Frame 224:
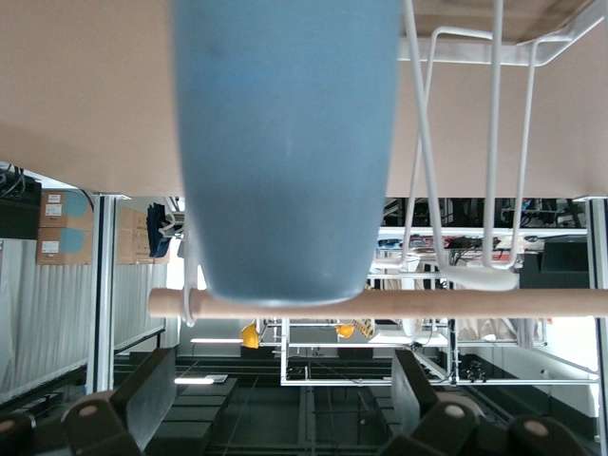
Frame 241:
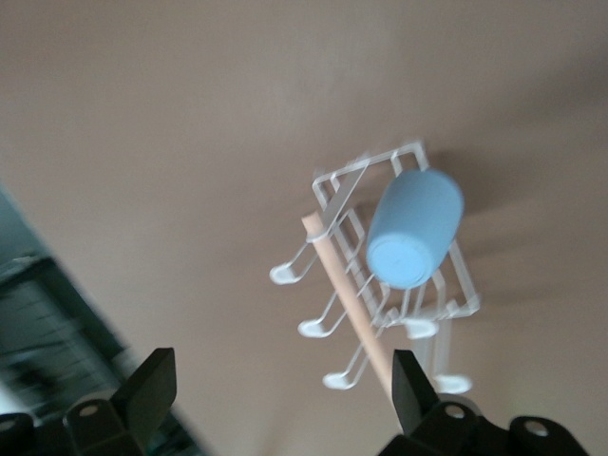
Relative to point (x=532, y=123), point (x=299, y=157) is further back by 10.4 cm.
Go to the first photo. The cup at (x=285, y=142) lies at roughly 11.5 cm from the camera.
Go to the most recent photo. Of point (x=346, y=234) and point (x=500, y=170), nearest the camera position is point (x=500, y=170).
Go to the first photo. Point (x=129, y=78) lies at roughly 30.6 cm from the camera.
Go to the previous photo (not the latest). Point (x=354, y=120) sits 12.2 cm from the camera.
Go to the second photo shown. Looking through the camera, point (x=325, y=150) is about 43.8 cm away.
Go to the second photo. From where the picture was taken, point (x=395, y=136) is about 40.1 cm away.
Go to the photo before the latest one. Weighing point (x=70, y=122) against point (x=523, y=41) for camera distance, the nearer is point (x=523, y=41).
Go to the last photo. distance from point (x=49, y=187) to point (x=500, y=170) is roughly 71.4 cm
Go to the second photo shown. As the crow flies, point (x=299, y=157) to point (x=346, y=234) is 11.8 cm.
